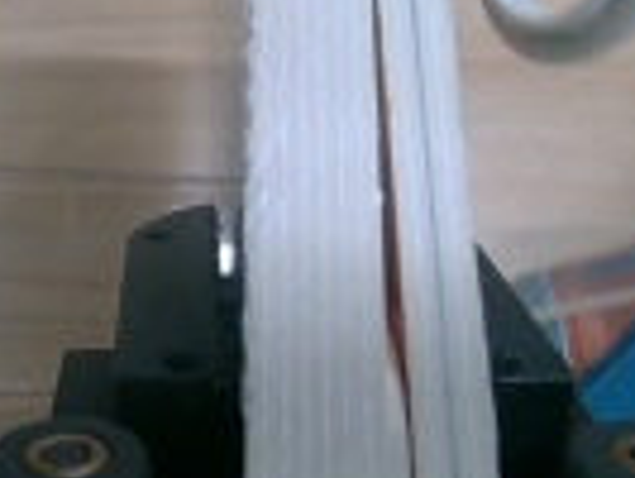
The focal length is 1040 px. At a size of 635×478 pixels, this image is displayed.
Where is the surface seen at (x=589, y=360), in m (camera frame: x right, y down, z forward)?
(0.059, 0.027, 0.235)

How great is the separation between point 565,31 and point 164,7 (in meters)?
0.124

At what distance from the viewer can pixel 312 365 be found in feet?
0.257

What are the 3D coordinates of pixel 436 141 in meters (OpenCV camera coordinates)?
(0.010, -0.008, 0.088)

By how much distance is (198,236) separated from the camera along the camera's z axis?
116 mm

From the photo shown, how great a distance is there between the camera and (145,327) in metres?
0.090

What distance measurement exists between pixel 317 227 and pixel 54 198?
0.142 m

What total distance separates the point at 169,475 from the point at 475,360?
2.6cm

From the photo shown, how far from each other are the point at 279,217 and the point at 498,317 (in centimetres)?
2.4

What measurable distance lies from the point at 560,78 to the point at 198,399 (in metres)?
0.217

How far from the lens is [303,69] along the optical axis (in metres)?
0.088

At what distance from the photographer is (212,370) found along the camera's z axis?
3.30 inches

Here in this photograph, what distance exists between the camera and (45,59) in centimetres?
22.0

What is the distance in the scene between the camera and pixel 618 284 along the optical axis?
246 mm

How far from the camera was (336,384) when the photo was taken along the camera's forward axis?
7.8cm

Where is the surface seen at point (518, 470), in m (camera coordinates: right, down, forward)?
(0.016, 0.019, 0.085)

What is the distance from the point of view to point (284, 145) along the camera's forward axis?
0.279 ft
